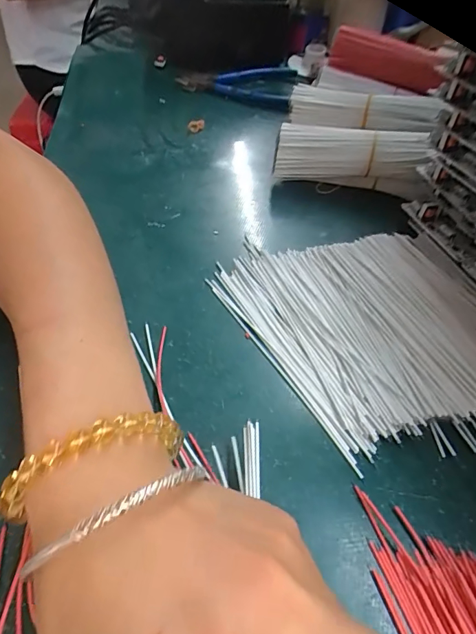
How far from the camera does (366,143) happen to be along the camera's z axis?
31.2cm

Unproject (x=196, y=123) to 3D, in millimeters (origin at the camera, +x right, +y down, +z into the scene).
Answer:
(-44, -203, 438)

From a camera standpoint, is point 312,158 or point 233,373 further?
point 312,158

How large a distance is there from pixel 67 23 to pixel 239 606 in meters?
1.196

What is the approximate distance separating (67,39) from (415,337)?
43.33 inches

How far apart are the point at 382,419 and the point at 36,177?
23.2cm

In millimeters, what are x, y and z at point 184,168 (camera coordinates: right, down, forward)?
(-48, -134, 375)

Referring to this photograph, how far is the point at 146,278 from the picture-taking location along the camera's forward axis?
281mm

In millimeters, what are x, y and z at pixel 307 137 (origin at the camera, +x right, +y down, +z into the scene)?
(55, -142, 331)

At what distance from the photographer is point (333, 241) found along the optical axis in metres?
0.298

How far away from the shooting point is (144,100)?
0.679 metres

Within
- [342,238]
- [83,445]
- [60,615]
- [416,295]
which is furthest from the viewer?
[342,238]

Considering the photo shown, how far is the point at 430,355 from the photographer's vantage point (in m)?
0.227

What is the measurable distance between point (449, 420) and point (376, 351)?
0.049 m

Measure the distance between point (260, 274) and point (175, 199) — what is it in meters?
0.113

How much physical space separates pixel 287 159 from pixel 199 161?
3.79 inches

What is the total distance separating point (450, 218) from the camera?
30.2cm

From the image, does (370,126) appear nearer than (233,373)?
No

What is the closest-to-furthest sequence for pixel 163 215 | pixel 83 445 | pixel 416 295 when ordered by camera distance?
pixel 83 445 < pixel 416 295 < pixel 163 215

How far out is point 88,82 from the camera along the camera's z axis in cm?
77.8

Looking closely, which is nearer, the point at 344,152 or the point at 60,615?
the point at 60,615

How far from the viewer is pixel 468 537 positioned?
0.579 feet

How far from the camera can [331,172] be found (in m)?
0.333
